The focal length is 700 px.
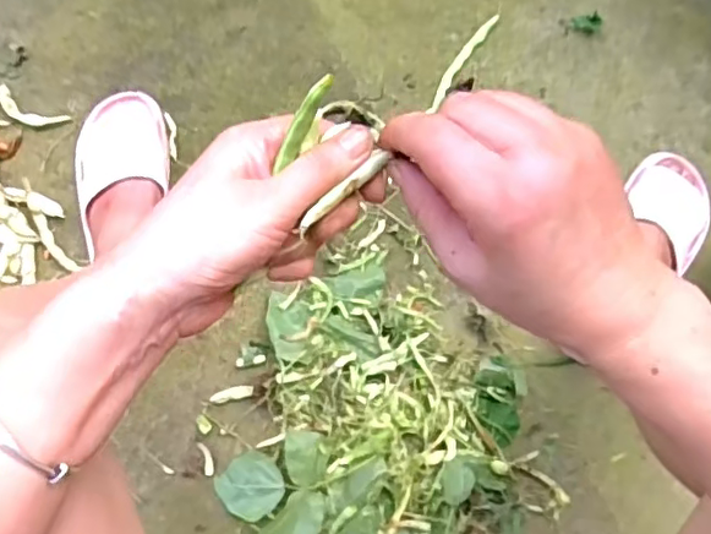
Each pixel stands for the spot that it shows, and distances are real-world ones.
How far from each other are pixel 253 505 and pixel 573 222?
565 mm

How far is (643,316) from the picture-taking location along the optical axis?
0.949ft

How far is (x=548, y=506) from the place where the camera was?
0.758 metres

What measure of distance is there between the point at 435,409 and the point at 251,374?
0.661 feet

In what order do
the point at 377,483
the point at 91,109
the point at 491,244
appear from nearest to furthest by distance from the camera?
the point at 491,244, the point at 377,483, the point at 91,109

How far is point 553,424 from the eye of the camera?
776 millimetres

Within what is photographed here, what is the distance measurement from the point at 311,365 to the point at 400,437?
120 mm

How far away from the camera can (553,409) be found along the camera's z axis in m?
0.781

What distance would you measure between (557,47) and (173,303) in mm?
709

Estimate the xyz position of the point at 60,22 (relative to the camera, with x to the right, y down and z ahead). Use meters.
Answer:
(-0.360, -0.298, 0.847)

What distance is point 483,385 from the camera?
0.768 meters

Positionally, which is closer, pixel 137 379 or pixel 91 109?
pixel 137 379

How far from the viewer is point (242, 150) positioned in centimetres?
31.0

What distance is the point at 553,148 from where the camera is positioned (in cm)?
27.0

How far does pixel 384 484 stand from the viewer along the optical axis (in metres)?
0.719

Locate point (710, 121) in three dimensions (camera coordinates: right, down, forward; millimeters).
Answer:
(420, -172, 849)

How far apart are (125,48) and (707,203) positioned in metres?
0.702

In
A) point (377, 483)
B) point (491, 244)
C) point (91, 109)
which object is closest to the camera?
point (491, 244)

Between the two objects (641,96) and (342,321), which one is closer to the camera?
(342,321)

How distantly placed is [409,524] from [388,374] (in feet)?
0.499

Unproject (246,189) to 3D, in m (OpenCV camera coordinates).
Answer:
(-0.046, -0.033, 0.297)

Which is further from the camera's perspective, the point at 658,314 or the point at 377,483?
the point at 377,483

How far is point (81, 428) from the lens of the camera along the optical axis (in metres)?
0.286
